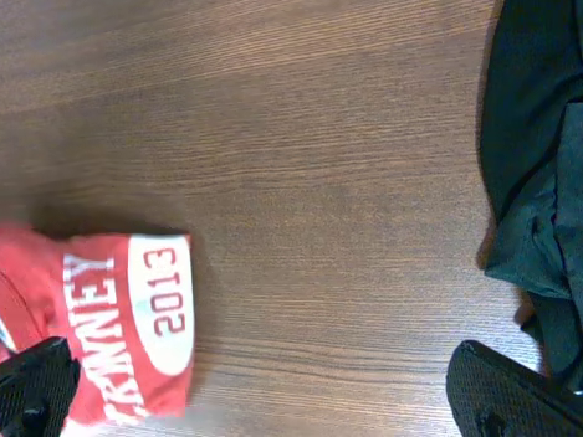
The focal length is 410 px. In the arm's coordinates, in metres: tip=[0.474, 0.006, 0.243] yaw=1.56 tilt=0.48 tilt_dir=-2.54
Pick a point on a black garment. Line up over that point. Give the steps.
Black garment: pixel (572, 102)
Where the gripper would land: (349, 242)
Error right in the image ≈ 0.151 m
Error up in the image ≈ 0.105 m
Image right, in the arm's axes = (cos(yaw), sin(yaw)) = (cos(1.56), sin(1.56)) = (0.011, 1.000)
Image up, in the arm's axes = (-sin(yaw), cos(yaw)) = (-1.000, 0.011)
Move = error right × image right + error up × image up = 0.151 × (0.011, 1.000) + 0.105 × (-1.000, 0.011) = (-0.103, 0.152) m
Goal = tip + move = (0.474, 0.006) + (-0.103, 0.152) = (0.371, 0.158) m
Distance to move = √((-0.103)² + 0.152²) = 0.184 m
Lined up before the move (within 0.02 m)? 0.184 ≥ 0.02, so no
